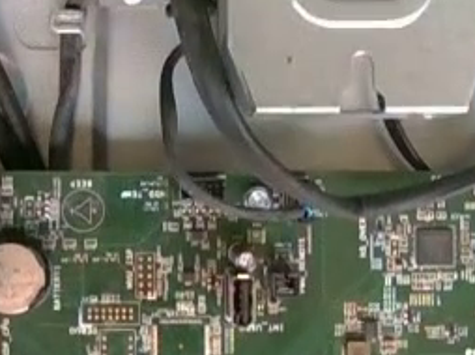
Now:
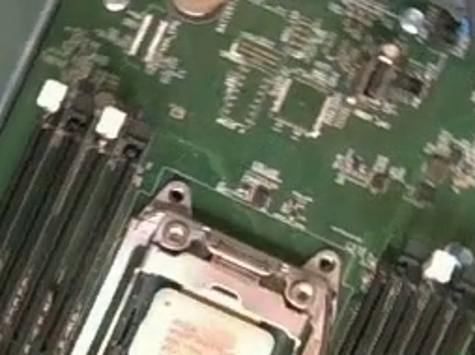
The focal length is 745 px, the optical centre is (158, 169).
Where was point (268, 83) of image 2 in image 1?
[134, 340]
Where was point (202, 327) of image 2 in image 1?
out of view
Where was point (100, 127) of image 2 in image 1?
out of view
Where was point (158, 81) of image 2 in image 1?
out of view
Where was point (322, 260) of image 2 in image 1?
out of view
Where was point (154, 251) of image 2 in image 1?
out of view
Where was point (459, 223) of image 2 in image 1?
out of view
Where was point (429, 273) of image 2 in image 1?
out of view
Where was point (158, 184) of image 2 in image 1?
out of view
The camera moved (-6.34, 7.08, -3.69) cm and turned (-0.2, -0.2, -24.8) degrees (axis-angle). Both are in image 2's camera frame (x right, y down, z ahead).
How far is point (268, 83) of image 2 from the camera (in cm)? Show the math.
Match in image 1: (134, 340)
Lens distortion: small
Corrected for the turn = (134, 340) rotated by (0.2, 0.2, 24.8) degrees = (68, 312)
Disparity in y = 312 - 83 = 229 px
Pixels from centre = 312 - 169 = 143 px
Depth = (focal length × move down - pixels from centre × move ahead) / disparity = (745 × 7.08 - 143 × (-3.69)) / 229 = (5274.6 - (-527.67)) / 229 = 5802.27 / 229 = 25.3 cm
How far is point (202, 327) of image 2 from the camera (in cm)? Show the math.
Match in image 1: out of view, so can't triangulate
Depth ≈ 24.2 cm
